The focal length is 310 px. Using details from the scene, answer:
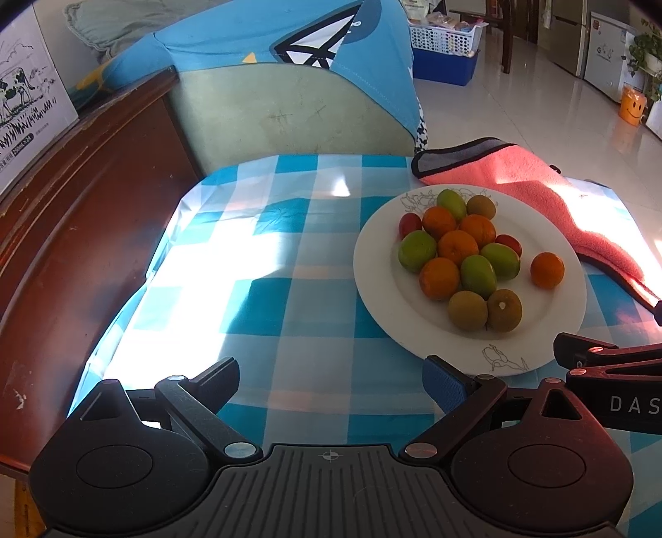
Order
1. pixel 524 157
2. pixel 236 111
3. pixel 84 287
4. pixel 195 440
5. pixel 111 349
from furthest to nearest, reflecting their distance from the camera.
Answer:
pixel 236 111
pixel 524 157
pixel 111 349
pixel 84 287
pixel 195 440

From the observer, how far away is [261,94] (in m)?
0.326

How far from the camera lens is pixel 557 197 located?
24.6 centimetres

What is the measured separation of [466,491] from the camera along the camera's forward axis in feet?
0.149

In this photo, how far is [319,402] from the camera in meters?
0.200

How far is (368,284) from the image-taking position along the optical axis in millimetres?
236

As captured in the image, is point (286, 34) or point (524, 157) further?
point (524, 157)

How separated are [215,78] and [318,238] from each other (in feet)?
0.840

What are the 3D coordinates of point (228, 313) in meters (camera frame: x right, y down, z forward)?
(-0.090, 0.024, 0.256)

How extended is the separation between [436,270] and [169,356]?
0.758 feet

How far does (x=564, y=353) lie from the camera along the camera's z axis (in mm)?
129

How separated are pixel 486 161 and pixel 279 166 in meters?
0.259

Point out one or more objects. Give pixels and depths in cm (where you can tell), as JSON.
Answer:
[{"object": "dark wooden furniture", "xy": [70, 198]}, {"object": "blue-checked tablecloth", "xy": [265, 264], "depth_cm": 28.5}]

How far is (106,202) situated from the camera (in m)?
0.247

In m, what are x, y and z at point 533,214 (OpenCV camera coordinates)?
(0.201, -0.072, 0.257)

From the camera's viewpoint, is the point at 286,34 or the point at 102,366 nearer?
the point at 102,366

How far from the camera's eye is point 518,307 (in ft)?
0.611

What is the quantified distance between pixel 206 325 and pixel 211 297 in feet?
0.098
